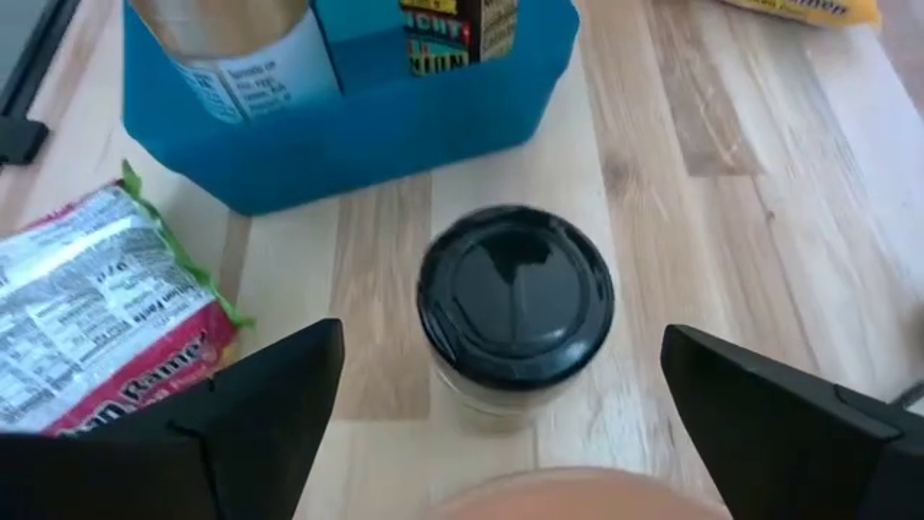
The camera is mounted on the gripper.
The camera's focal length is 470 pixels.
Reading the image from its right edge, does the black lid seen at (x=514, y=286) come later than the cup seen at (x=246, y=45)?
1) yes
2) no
2)
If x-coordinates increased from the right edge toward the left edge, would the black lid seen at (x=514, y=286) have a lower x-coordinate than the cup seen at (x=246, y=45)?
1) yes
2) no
1)
